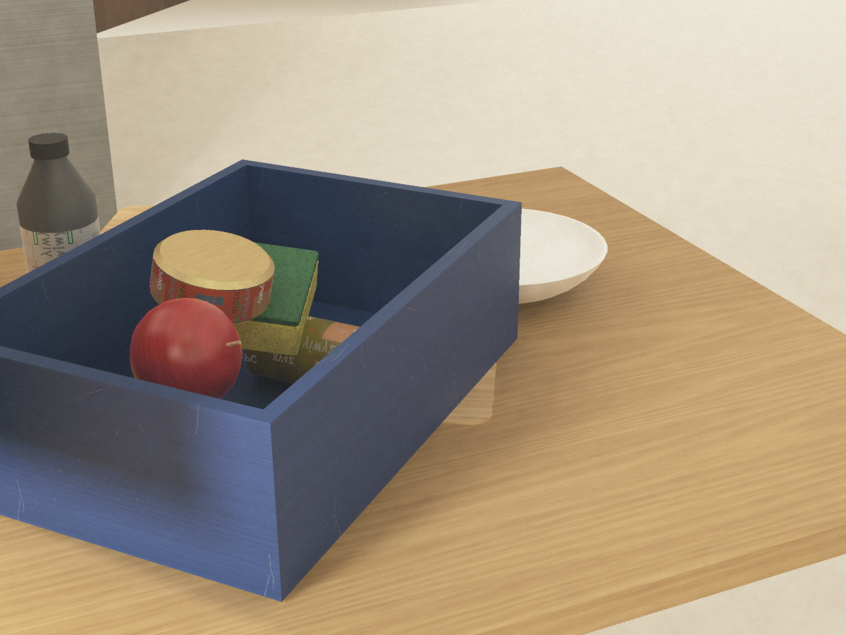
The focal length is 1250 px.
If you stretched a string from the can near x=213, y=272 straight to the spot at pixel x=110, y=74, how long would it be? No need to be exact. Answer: About 420 cm.
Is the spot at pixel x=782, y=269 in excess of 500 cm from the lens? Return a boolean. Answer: False
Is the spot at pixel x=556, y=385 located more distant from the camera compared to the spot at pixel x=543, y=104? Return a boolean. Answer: False
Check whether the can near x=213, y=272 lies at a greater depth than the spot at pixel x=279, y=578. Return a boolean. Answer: True
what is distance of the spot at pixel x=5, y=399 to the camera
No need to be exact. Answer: About 76 cm.
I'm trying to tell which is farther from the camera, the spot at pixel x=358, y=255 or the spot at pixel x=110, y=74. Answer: The spot at pixel x=110, y=74.
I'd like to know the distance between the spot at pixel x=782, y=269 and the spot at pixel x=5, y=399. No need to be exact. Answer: About 258 cm.
